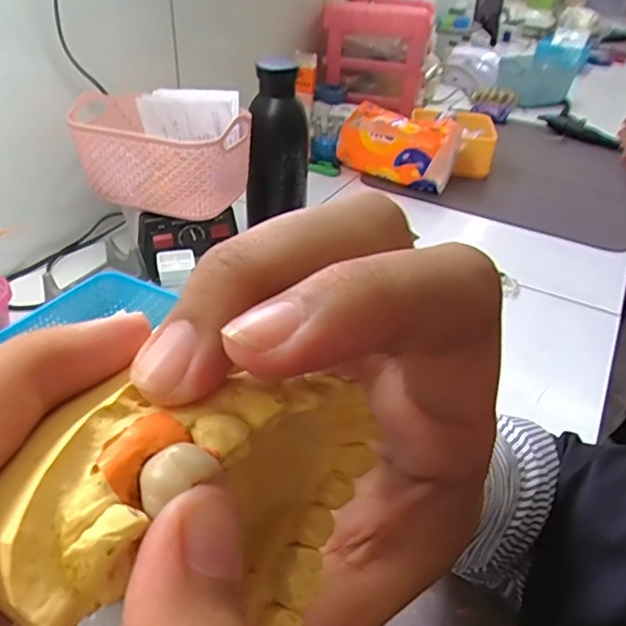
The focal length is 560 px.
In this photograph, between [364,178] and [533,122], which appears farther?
[533,122]

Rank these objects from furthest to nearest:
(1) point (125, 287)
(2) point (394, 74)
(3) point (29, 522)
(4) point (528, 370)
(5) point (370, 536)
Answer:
(2) point (394, 74)
(4) point (528, 370)
(1) point (125, 287)
(5) point (370, 536)
(3) point (29, 522)

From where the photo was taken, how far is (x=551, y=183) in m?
0.905

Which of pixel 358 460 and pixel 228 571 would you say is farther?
pixel 358 460

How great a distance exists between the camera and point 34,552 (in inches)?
2.59

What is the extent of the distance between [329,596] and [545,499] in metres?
0.205

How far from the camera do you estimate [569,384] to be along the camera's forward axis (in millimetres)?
730

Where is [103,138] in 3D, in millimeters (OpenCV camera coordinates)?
(-193, -160, 512)

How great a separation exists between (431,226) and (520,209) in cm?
20.6

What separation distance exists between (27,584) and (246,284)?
0.147ft

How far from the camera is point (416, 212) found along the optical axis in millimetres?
853

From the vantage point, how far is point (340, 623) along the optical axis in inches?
4.59

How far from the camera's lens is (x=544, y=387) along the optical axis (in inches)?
29.57

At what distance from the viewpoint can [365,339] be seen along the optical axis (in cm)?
7.4

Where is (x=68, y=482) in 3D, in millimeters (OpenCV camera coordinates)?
(-31, 22, 71)

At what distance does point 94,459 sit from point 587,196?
926 mm

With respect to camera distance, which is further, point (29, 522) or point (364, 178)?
point (364, 178)

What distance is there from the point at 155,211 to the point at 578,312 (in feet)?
1.537

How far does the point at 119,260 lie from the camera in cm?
59.9

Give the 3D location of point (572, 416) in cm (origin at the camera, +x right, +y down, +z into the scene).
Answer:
(35.8, 14.4, 77.1)

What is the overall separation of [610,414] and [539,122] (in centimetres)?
55.7

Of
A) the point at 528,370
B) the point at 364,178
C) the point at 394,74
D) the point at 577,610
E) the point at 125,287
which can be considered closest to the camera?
the point at 577,610

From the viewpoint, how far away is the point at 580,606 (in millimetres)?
246
